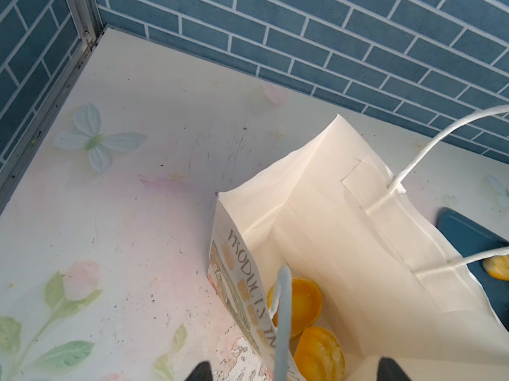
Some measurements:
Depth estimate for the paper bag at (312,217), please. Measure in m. About 0.30 metres
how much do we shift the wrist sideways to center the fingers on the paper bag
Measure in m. 0.02 metres to the right
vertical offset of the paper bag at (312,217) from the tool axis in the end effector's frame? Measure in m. 0.06 metres down
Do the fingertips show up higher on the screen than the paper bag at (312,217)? No
